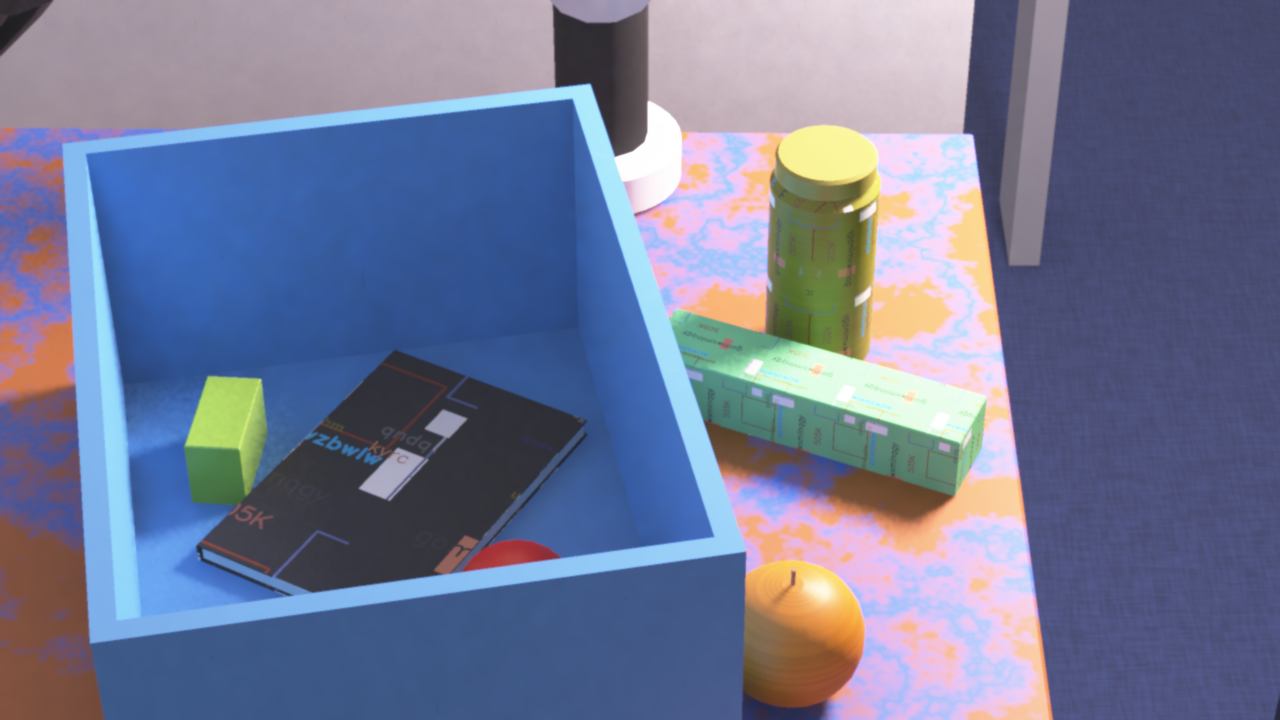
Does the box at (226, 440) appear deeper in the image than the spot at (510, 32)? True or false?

false

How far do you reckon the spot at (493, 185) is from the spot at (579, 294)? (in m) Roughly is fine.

0.1 meters

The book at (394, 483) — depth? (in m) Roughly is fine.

1.5 meters

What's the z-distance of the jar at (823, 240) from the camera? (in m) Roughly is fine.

1.5 meters

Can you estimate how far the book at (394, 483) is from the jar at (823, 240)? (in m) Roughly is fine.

0.3 meters

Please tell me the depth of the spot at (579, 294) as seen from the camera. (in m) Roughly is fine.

1.6 meters

